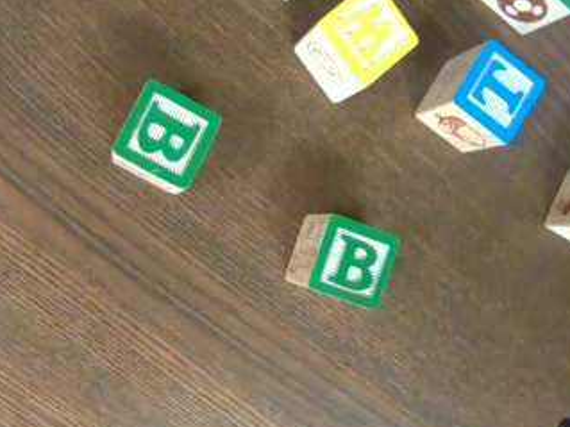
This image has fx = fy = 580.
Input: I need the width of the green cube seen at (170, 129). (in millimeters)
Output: Something like 30 mm.
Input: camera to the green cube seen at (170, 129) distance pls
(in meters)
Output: Roughly 0.206 m.
